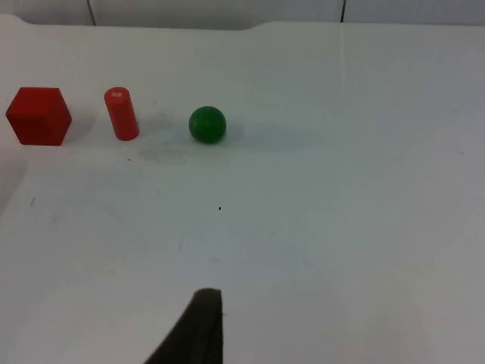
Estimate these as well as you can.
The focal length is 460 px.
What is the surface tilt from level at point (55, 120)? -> ~87 degrees.
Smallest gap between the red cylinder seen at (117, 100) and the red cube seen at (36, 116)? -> ~6 centimetres.
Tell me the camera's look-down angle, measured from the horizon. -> ~48 degrees.
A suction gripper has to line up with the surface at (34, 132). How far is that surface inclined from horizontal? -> ~87 degrees.
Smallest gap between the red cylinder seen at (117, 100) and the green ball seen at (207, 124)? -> ~6 centimetres.
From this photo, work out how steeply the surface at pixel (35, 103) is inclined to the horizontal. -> ~1 degree.
